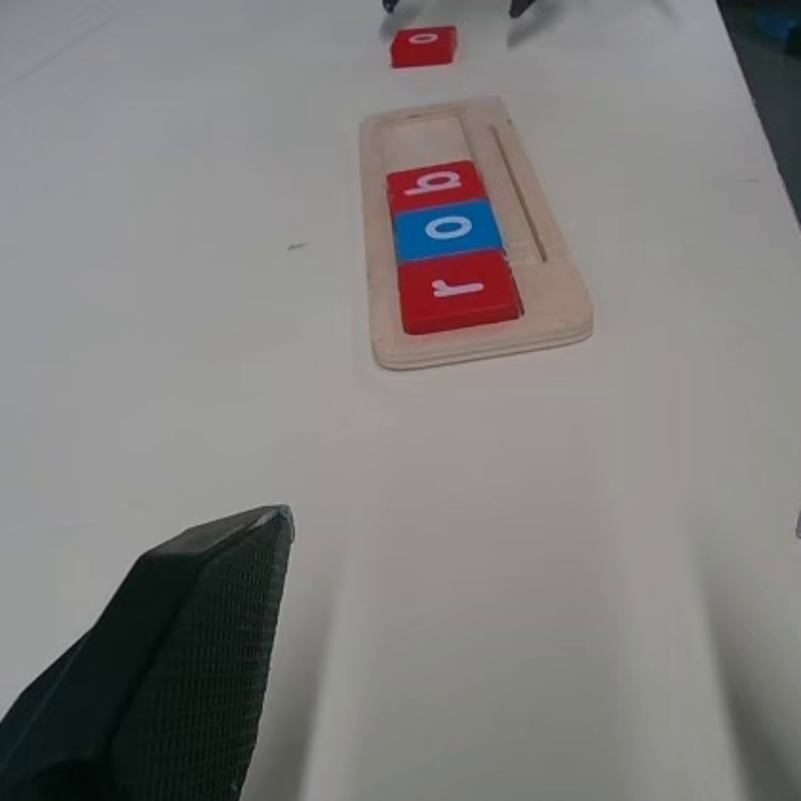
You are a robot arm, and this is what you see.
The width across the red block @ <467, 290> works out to 1.3in.
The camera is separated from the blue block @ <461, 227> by 9.5in.
